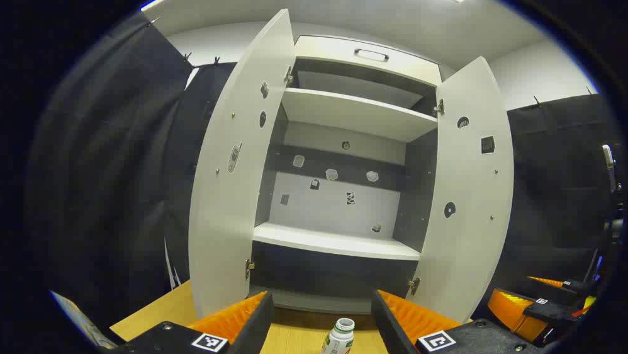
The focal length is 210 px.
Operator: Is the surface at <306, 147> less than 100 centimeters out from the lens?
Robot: Yes.
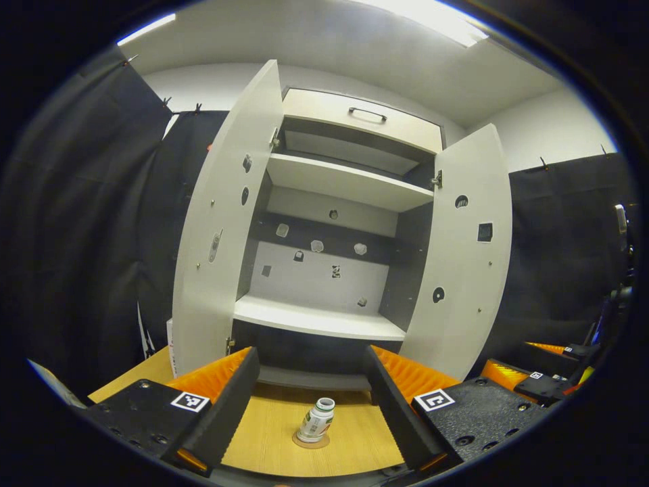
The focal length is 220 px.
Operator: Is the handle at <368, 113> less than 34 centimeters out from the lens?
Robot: No.
